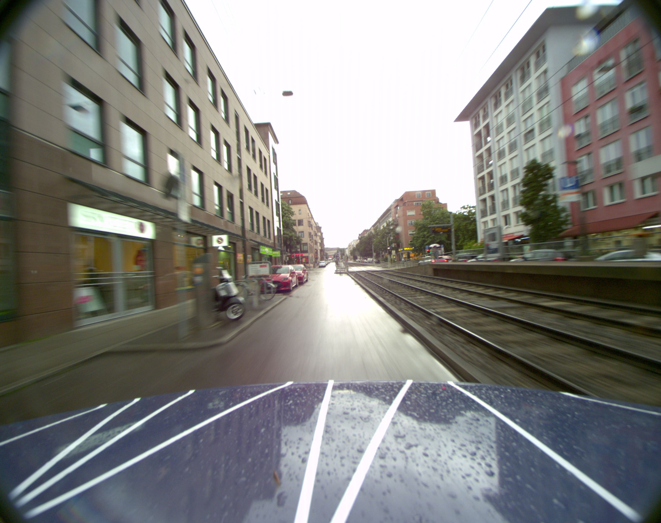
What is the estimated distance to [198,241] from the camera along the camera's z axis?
40.5 ft

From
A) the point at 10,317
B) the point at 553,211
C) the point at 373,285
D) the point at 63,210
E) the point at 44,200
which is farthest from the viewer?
the point at 553,211

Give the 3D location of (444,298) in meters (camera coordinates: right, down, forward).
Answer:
(4.25, 1.30, 8.76)

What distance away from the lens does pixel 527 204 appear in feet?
63.7

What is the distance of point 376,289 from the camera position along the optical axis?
13158mm

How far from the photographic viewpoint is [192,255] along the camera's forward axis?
12.4 metres

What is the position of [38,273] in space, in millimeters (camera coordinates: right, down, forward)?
(-6442, 205, 5093)

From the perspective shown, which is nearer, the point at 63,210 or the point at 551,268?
the point at 63,210

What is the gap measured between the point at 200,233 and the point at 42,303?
6.55 m

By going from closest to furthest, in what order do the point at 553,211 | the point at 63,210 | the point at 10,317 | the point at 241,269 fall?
the point at 10,317, the point at 63,210, the point at 241,269, the point at 553,211

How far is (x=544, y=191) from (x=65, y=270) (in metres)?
31.6

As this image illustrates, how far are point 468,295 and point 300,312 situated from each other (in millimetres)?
6884

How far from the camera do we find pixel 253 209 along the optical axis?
19.5m

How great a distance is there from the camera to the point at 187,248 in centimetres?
1046

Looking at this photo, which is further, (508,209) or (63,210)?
(508,209)

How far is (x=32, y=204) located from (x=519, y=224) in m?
33.3

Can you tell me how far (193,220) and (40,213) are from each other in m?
5.76

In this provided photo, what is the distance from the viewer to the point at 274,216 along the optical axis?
26.4m

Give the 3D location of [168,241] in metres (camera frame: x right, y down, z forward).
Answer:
(-6.43, -0.89, 9.12)

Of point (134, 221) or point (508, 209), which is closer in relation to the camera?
point (134, 221)

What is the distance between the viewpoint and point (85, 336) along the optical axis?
5.61 m

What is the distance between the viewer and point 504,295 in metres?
9.05

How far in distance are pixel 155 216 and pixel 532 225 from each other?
99.4 feet
